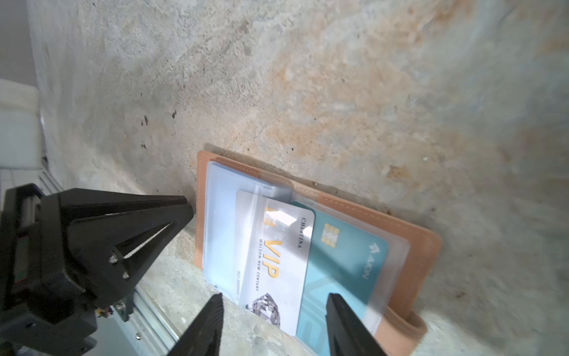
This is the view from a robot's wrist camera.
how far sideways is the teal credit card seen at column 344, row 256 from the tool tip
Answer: Right 3.7 centimeters
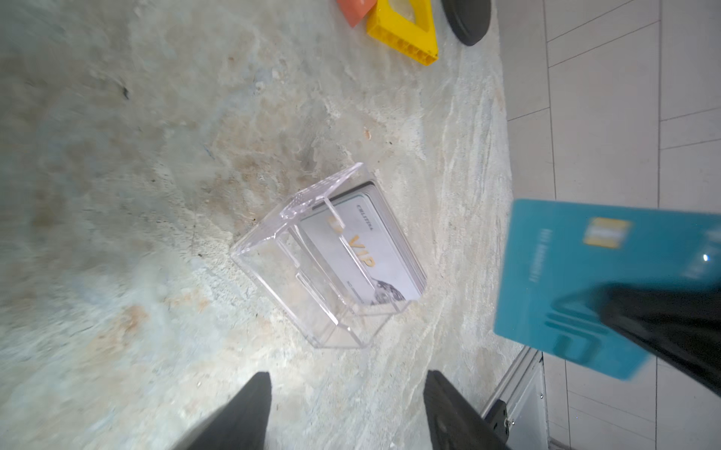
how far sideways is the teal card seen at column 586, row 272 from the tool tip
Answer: Right 12.1 centimeters
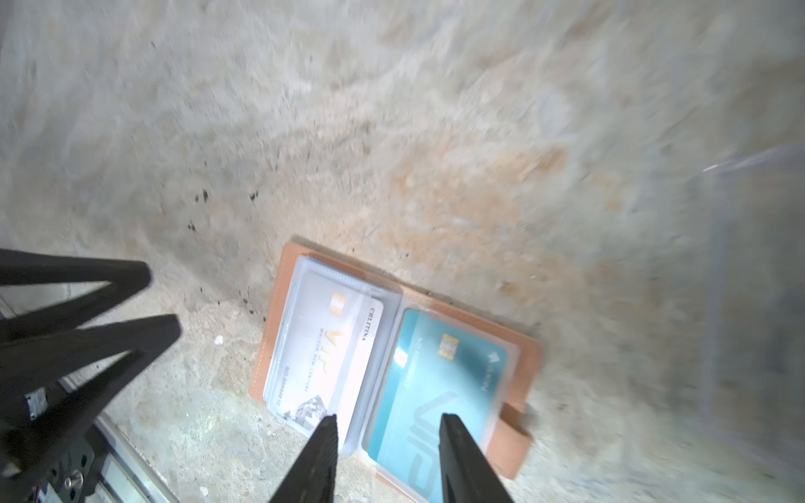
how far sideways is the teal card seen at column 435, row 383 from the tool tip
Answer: Right 2.4 centimeters
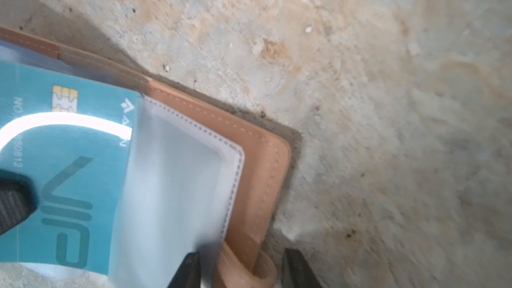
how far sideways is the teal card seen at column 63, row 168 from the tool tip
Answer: Left 7.6 centimeters
